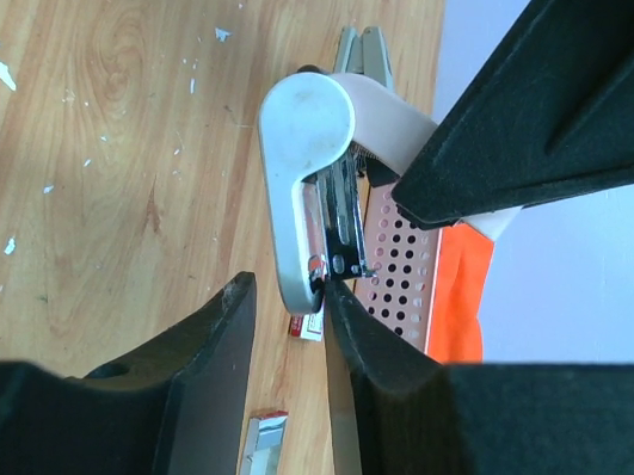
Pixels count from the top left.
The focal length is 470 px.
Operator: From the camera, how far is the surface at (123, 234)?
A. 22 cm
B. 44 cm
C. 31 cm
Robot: A
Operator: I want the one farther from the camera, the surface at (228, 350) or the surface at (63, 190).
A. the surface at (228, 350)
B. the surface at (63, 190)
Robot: B
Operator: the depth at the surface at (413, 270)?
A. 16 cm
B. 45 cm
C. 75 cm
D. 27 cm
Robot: B
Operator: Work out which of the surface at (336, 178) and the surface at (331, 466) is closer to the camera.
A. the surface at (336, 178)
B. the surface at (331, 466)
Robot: A
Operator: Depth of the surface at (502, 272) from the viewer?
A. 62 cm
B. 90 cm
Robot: A
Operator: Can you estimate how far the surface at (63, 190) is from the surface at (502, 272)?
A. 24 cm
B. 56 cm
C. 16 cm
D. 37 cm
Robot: B
